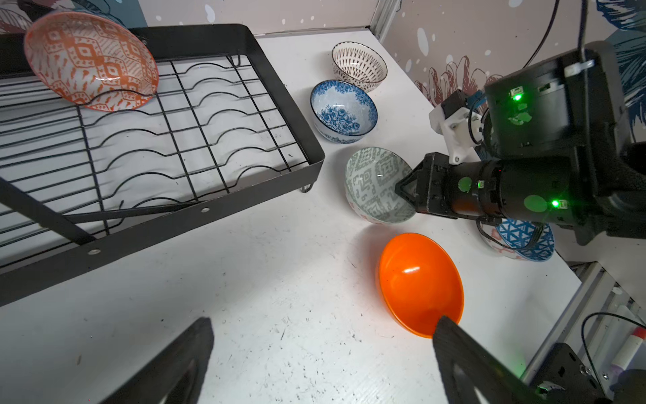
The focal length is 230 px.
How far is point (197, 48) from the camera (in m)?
0.375
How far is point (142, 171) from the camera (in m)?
0.299
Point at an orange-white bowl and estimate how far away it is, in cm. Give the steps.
Location: (90, 59)
Edges: (70, 101), (112, 21)
Size in pixels = √((112 − 70)² + (101 − 21)²) = 90 px
True size ≈ 11.0 cm
Depth = focal length × true size ÷ size in pixels = 230 × 11.0 ÷ 90 = 28.1 cm
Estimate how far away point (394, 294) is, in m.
0.304
